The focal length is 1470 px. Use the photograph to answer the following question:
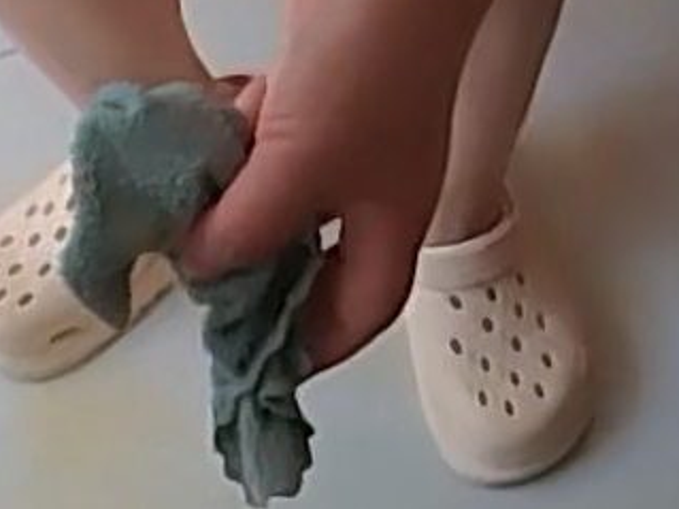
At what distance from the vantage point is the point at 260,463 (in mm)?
456

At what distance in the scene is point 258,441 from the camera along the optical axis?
0.45 meters

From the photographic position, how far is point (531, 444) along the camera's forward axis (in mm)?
871

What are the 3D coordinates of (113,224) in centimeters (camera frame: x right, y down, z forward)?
(-6.4, -0.9, 43.0)

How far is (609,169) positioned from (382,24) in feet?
2.44

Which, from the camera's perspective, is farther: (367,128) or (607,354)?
(607,354)

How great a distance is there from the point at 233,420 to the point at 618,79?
29.44 inches

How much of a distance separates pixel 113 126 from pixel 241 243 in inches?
1.94

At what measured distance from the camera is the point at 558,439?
885 millimetres

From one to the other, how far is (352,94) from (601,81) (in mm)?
759

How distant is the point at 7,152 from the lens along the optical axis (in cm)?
109.2

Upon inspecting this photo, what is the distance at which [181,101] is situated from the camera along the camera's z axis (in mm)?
434

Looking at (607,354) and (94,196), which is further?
(607,354)

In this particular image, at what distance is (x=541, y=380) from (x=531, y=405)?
19 millimetres

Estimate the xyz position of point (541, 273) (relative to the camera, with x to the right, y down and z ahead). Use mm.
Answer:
(126, 12, 913)

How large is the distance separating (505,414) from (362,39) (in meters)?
0.50

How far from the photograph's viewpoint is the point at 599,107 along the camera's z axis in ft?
3.75

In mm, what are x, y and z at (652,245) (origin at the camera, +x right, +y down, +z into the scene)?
(237, -7, 1099)

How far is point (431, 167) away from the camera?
1.435 ft

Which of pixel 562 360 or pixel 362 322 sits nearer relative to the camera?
pixel 362 322

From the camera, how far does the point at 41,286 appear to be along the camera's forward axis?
0.94 m
